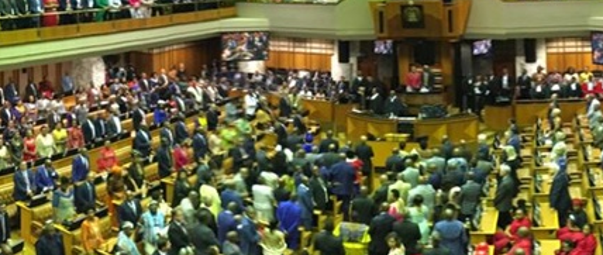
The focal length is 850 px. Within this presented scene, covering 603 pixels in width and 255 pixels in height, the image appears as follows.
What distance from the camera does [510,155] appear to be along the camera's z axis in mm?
16627

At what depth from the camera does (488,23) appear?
2521 centimetres

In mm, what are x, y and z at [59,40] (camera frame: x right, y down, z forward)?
(-5742, -2152, 21619)

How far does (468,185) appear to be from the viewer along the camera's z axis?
1314 cm

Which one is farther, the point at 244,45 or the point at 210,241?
the point at 244,45

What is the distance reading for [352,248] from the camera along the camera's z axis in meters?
12.9

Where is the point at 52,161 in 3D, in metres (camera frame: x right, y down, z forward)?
(-4.81, 0.63, 17.86)

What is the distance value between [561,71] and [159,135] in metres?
13.0

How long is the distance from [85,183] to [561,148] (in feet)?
28.3

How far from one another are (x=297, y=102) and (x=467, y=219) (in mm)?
11778

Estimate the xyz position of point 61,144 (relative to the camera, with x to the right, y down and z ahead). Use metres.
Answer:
(-4.95, 0.32, 18.95)

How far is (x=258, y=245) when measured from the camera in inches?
482

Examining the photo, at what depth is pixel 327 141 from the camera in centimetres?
1769

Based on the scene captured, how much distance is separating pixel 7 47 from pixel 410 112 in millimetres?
10365

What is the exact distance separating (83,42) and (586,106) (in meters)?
13.1

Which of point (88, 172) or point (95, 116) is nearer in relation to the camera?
point (88, 172)

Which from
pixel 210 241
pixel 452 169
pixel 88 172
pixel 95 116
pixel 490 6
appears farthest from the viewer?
pixel 490 6

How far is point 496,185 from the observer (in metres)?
15.1

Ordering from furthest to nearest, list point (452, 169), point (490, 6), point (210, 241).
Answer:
point (490, 6) → point (452, 169) → point (210, 241)

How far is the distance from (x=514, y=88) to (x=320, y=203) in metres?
11.1

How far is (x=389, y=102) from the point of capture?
2258cm

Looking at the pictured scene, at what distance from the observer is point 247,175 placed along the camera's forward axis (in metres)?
14.7

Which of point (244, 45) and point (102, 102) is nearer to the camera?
point (102, 102)
